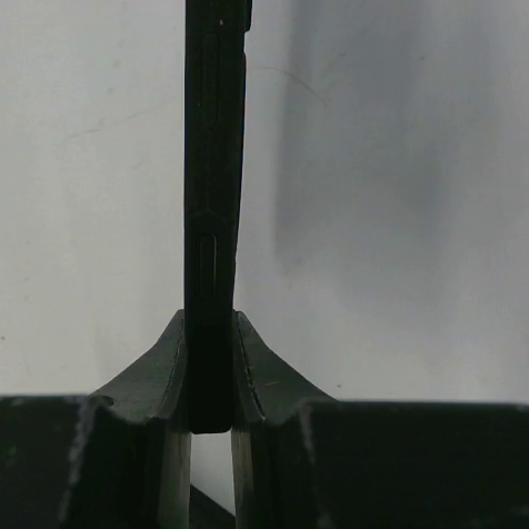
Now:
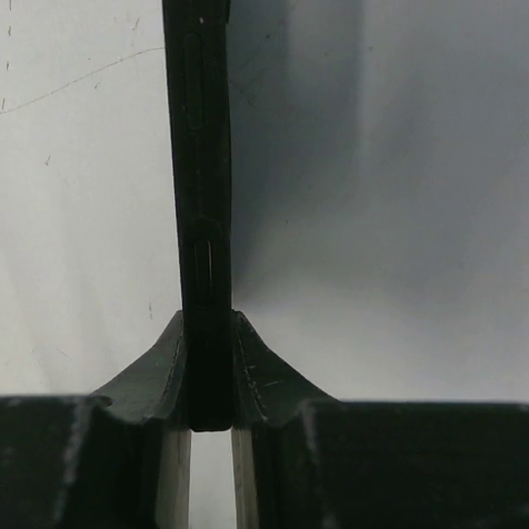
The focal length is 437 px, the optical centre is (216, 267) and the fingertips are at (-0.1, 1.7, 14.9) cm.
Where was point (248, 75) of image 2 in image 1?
[325, 83]
